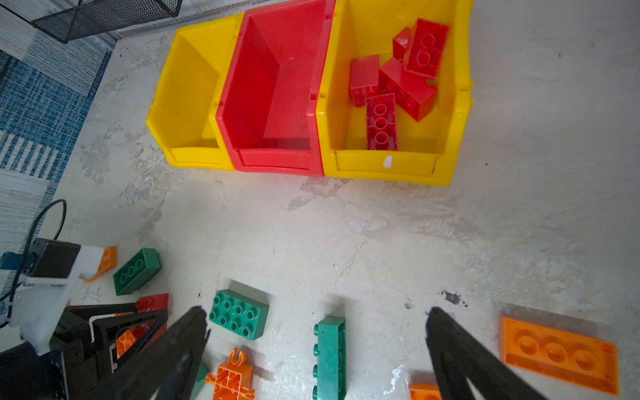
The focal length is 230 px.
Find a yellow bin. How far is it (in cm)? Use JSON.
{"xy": [367, 21], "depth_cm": 25.1}
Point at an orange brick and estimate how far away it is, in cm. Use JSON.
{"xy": [570, 357], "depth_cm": 16.3}
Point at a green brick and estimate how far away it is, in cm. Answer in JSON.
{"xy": [238, 313], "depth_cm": 24.6}
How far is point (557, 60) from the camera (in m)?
0.222
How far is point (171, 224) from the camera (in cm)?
34.4
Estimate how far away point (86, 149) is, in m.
0.484
